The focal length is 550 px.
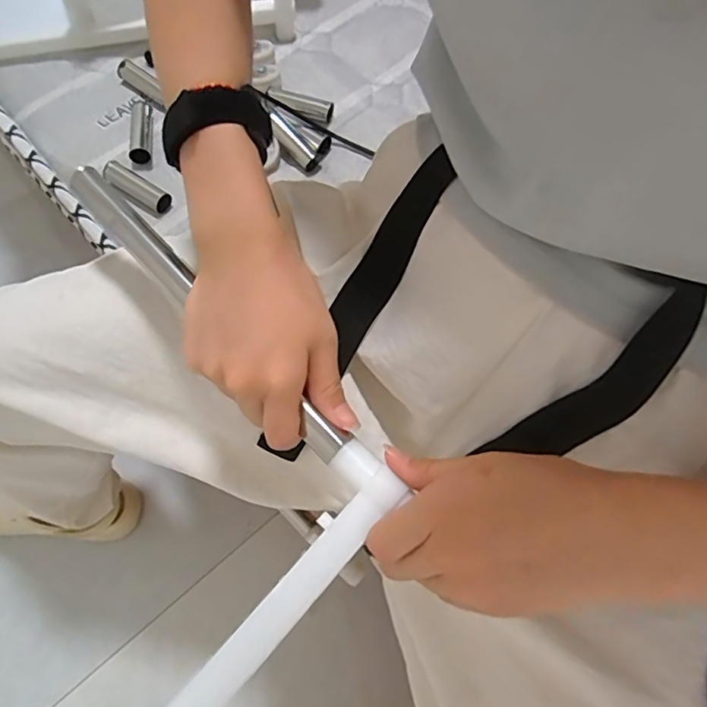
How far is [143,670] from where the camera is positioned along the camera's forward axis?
2.356 ft

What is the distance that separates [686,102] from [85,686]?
34.30 inches

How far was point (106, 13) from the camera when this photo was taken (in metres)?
0.592

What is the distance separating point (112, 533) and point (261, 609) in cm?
59.4

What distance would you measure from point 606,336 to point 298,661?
25.51 inches

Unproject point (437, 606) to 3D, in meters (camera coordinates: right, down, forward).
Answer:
(0.053, 0.165, 0.369)

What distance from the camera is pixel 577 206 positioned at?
0.818 feet

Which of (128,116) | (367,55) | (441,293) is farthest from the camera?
(367,55)

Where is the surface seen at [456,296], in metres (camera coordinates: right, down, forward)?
(0.058, -0.033, 0.319)

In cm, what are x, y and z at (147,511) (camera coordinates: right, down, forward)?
(-31.1, 23.7, 80.8)

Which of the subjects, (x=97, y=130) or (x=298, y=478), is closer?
(x=298, y=478)

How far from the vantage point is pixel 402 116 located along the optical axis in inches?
23.46

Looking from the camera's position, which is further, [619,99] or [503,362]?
[503,362]

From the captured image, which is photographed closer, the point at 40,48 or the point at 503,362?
the point at 503,362

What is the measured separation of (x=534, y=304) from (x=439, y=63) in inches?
6.58

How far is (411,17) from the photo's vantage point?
64.9 cm

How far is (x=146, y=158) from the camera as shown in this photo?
55.1 cm

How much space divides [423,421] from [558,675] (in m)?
0.155

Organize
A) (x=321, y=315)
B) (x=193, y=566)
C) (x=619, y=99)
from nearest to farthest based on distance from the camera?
(x=619, y=99) → (x=321, y=315) → (x=193, y=566)

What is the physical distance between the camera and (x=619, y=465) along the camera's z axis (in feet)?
1.041

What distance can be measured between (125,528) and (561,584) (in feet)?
2.263

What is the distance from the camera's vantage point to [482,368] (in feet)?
1.053

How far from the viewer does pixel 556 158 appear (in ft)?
0.825
